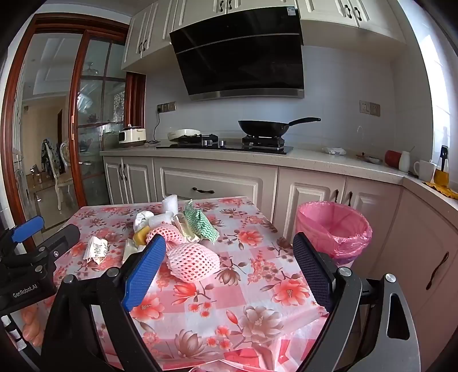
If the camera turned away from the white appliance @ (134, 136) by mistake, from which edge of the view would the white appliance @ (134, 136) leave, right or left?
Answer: left
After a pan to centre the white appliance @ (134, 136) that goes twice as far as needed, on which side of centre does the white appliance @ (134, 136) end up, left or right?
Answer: right
